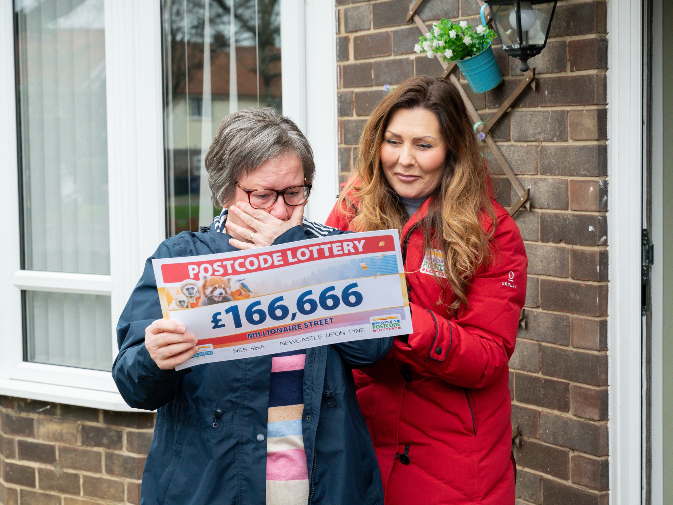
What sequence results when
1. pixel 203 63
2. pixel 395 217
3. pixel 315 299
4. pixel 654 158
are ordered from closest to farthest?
pixel 315 299
pixel 395 217
pixel 654 158
pixel 203 63

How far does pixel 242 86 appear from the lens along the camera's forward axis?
3511 millimetres

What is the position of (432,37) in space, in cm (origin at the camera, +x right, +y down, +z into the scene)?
(37, -84, 269)

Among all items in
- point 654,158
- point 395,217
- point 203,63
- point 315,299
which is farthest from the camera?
point 203,63

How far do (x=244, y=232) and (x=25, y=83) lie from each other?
275 centimetres

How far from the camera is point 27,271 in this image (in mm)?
3751

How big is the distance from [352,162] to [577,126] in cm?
88

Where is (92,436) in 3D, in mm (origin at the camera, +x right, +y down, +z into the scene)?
(-1230, 928, 3504)

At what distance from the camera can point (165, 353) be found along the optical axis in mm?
1359

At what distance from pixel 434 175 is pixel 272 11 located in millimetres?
1899

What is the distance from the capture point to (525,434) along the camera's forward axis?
2804 millimetres

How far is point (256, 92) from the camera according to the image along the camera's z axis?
3.51 metres

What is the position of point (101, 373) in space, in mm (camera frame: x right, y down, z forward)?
(-1203, 617, 3557)

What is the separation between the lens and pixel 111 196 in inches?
135

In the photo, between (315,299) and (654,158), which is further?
(654,158)

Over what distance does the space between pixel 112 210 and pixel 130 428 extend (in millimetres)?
1077

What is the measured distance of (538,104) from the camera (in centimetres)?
260

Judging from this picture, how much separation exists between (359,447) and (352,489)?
0.10 metres

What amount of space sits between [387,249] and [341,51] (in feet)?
6.73

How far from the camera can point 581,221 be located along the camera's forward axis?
2529 millimetres

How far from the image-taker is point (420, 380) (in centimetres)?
185

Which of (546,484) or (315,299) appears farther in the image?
(546,484)

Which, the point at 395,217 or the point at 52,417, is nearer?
the point at 395,217
